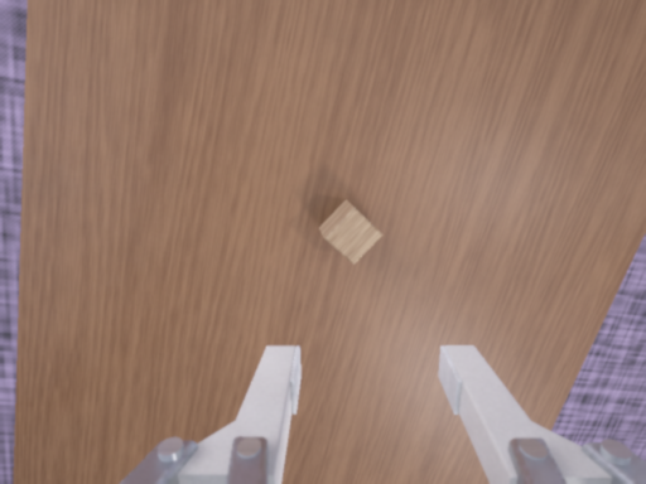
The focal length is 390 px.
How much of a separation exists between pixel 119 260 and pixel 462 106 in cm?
23.8

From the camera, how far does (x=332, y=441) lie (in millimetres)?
315

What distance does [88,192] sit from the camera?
232 mm

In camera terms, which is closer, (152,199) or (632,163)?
(152,199)

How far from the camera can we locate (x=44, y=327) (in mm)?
253

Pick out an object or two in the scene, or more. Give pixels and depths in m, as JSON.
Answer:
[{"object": "cube", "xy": [350, 232], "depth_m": 0.235}]

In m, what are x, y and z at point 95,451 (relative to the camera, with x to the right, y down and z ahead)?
(-0.167, 0.154, 0.286)

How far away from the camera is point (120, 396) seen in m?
0.276

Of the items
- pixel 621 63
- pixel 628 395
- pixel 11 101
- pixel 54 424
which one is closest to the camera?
pixel 11 101

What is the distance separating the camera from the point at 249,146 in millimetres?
237

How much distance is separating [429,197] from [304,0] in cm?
14.1

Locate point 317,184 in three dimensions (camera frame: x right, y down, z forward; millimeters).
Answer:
(-4, -37, 250)

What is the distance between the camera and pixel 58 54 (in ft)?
0.686

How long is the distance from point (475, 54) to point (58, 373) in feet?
1.119

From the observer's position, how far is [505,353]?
0.313 metres

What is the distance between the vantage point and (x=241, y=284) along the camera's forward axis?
263 millimetres

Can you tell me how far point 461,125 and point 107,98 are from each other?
0.697ft

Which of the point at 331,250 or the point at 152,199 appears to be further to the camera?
the point at 331,250
